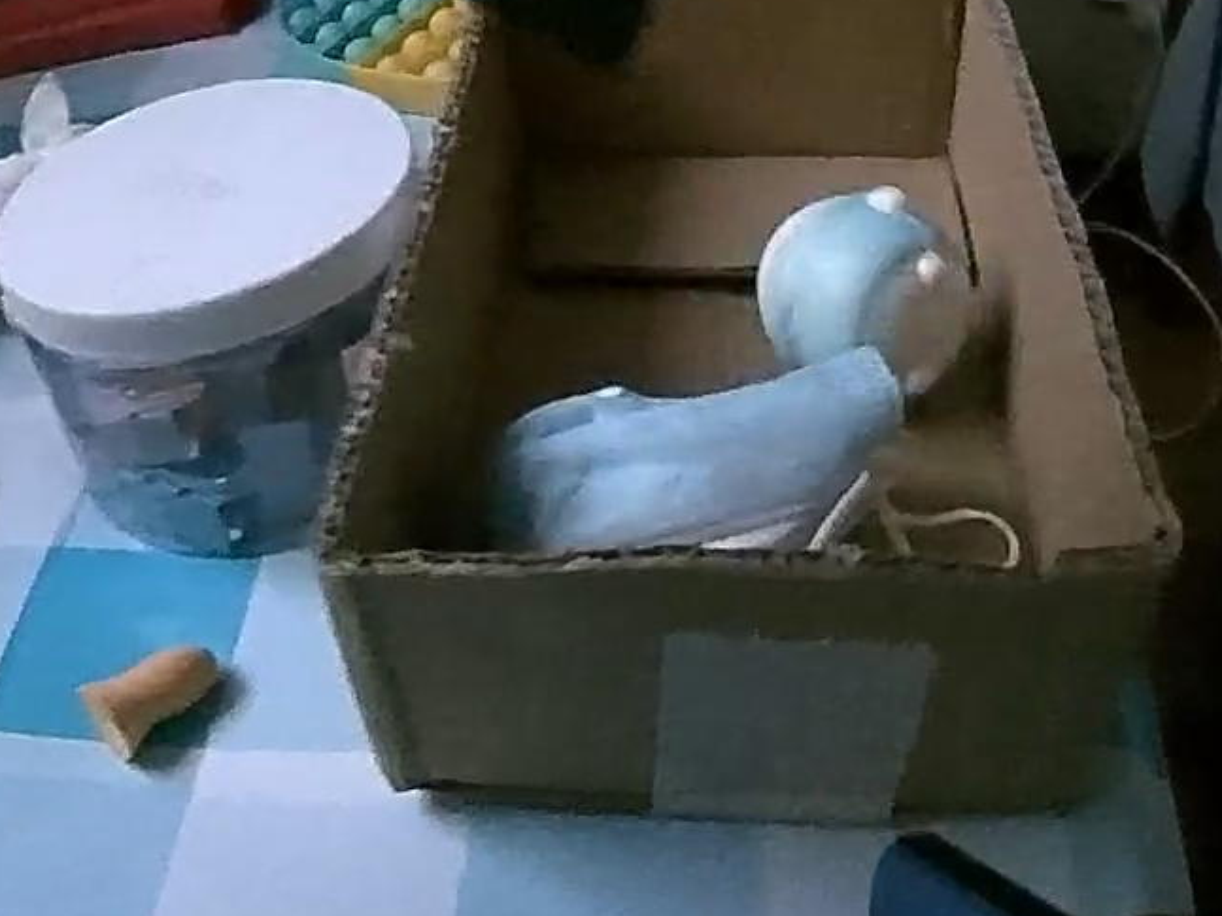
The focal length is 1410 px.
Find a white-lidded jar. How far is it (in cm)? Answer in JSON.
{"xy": [193, 259], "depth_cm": 28.3}
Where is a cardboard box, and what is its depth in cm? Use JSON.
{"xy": [603, 208], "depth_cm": 37.9}
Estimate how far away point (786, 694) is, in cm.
21.7
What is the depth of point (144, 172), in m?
0.311
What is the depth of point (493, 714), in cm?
23.3
